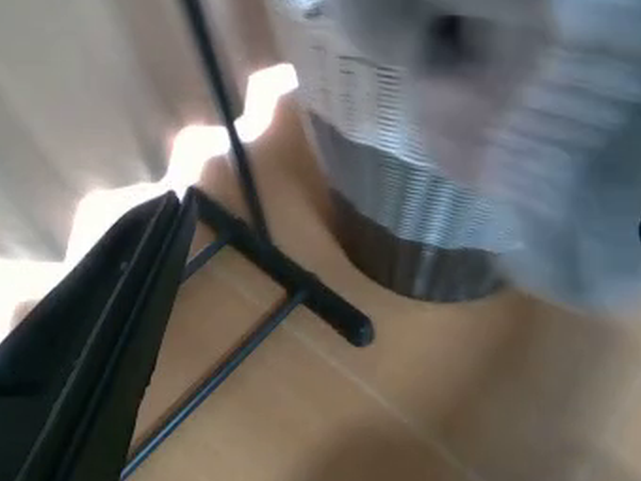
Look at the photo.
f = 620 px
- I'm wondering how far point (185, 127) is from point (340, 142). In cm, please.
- 40.0 cm
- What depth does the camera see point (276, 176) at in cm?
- 102.2 cm
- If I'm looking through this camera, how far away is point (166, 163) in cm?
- 101.0 cm
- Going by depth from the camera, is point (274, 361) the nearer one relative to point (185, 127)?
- Yes
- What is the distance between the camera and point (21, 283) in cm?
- 93.9 cm
